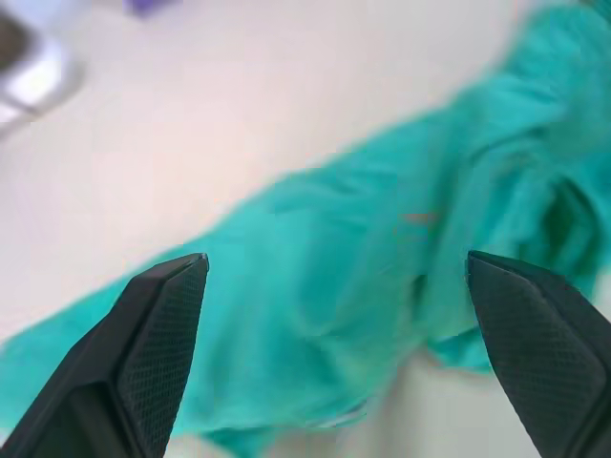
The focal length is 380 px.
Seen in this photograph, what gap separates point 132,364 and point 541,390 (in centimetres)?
7.5

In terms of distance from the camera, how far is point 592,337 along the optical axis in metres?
0.062

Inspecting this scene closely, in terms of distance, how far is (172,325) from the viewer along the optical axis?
0.254ft

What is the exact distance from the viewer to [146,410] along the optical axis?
66 mm

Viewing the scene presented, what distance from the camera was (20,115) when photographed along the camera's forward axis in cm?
43.5

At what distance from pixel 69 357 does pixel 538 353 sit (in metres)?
0.085

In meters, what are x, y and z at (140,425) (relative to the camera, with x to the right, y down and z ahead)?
(-0.028, 0.033, 0.063)

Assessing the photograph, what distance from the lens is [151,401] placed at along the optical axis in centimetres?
6.7

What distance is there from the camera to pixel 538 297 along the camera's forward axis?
0.072m

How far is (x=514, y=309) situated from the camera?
8.0 cm

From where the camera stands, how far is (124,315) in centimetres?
6.8

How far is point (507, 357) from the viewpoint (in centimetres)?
8.2

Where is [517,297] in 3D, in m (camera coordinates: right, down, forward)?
(0.045, 0.014, 0.078)

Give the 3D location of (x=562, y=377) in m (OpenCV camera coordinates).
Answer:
(0.045, 0.026, 0.066)

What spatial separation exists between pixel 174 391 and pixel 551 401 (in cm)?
7.3
